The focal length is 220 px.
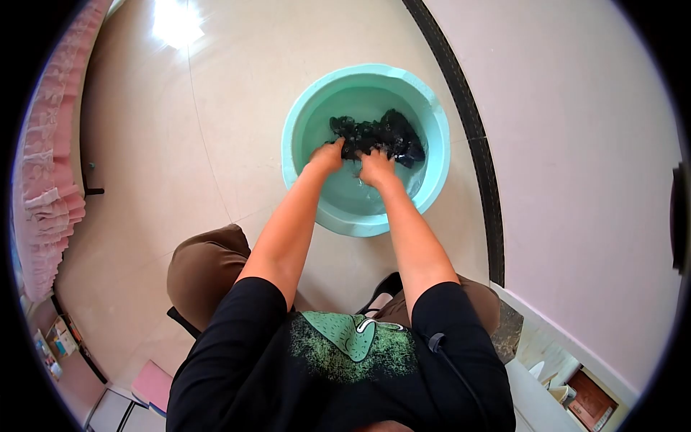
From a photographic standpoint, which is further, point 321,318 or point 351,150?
point 351,150

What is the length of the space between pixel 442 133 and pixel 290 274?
17.26 inches

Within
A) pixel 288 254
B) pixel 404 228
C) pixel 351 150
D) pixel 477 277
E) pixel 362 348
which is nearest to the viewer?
pixel 362 348

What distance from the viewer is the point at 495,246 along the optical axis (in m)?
0.683

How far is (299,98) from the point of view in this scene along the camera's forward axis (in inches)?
16.35

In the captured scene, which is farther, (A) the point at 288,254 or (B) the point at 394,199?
(B) the point at 394,199

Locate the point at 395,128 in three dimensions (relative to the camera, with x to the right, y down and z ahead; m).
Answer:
(0.113, -0.221, 0.514)

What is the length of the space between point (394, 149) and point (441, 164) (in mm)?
122

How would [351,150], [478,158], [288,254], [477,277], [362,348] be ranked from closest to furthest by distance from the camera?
[362,348] → [288,254] → [351,150] → [478,158] → [477,277]

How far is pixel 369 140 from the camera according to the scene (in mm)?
529

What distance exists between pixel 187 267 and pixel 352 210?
0.386 metres

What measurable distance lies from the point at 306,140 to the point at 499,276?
2.660 ft

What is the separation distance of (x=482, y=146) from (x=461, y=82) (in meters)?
0.213

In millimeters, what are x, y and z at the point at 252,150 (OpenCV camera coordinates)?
(-281, -194, 578)

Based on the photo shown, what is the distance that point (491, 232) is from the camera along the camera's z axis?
687 millimetres

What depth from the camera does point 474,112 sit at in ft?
1.788

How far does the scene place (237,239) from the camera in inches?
18.13

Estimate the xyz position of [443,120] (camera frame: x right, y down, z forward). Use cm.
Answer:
(21.7, -22.7, 45.1)

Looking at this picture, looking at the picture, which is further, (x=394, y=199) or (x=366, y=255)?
(x=366, y=255)

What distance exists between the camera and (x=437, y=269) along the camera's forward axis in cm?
32.3

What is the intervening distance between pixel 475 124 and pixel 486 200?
0.261m

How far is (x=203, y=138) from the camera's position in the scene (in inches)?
21.65

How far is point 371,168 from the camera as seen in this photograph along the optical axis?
1.589 feet
